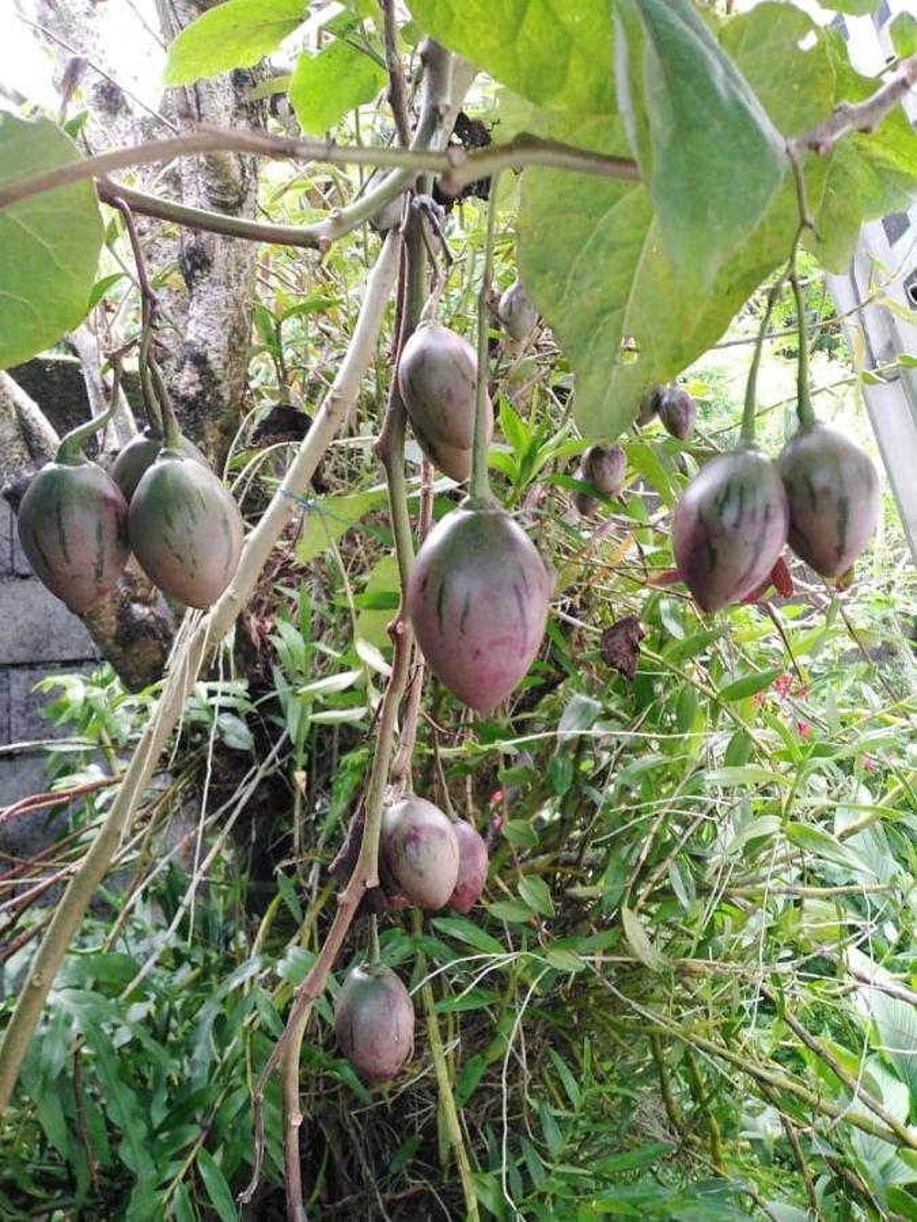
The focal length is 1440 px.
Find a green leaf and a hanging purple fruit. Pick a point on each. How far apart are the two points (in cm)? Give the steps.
Green leaf: pixel (333, 86), depth ≈ 68.1 cm
Hanging purple fruit: pixel (75, 523), depth ≈ 51.9 cm
Gap in the image plane ≈ 23.0 cm
Depth gap = 68.1 - 51.9 = 16.2 cm
Straight-line distance = √(gap in the image plane² + depth gap²) = √(23.0² + 16.2²) = 28.1 cm
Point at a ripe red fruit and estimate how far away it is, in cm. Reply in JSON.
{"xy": [478, 603], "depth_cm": 45.6}
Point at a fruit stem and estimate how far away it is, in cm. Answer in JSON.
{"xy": [482, 364], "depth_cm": 48.4}
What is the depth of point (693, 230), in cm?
36.2
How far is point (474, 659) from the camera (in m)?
0.460
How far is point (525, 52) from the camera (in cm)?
45.7
